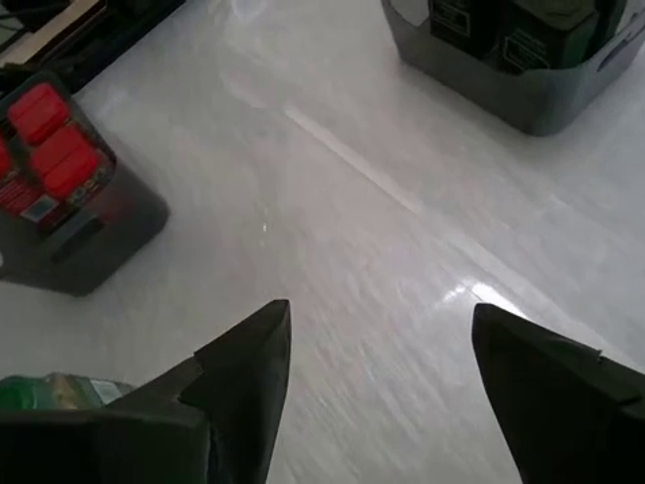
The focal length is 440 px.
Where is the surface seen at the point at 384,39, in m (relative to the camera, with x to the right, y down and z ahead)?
(0.066, -0.213, 0.456)

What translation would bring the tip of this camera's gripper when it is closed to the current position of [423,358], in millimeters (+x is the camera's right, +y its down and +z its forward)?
(57, 64, 199)

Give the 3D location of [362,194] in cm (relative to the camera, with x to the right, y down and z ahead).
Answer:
(3.5, -4.2, 38.4)

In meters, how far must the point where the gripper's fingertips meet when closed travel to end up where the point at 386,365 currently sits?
0.22

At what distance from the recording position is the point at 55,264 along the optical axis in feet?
1.25

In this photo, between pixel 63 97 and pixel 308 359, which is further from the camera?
pixel 63 97

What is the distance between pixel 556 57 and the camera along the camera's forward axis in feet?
0.98

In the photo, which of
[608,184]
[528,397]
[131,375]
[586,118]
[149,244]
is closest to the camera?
[528,397]

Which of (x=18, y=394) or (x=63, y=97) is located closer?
(x=18, y=394)

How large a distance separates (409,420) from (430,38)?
0.984 feet

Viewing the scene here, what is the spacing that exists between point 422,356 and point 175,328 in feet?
0.71

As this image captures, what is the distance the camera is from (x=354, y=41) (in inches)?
18.51

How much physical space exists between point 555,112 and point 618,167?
65 millimetres

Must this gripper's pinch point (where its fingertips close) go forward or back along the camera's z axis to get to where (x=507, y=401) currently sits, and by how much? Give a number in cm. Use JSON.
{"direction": "back", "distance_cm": 2.3}

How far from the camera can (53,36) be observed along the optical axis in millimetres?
675

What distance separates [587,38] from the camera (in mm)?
293

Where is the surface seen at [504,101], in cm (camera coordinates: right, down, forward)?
(14.6, -11.2, 34.0)

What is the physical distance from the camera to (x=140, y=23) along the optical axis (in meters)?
0.60

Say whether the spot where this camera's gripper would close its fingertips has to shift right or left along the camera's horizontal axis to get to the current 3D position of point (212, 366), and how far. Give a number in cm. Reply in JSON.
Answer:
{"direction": "left", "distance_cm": 3.3}

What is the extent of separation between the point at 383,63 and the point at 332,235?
19.6 centimetres

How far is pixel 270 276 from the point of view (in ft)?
1.25

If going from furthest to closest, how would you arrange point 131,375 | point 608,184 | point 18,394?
point 131,375 > point 608,184 > point 18,394

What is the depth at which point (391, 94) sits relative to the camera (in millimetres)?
420

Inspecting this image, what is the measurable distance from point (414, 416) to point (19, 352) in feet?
1.28

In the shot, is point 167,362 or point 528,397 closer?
point 528,397

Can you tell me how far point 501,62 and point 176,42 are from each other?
16.58 inches

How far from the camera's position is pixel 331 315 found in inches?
13.62
